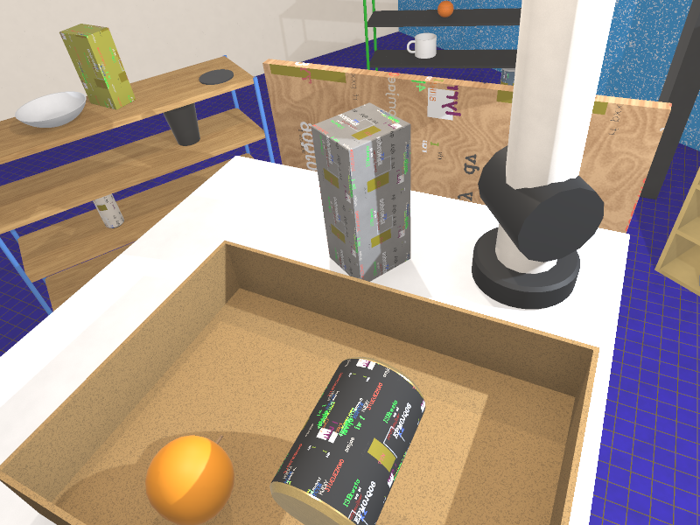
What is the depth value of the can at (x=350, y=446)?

13.0 inches

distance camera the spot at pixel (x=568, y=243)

20.4 inches

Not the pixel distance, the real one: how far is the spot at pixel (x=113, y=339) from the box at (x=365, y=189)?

13.3 inches

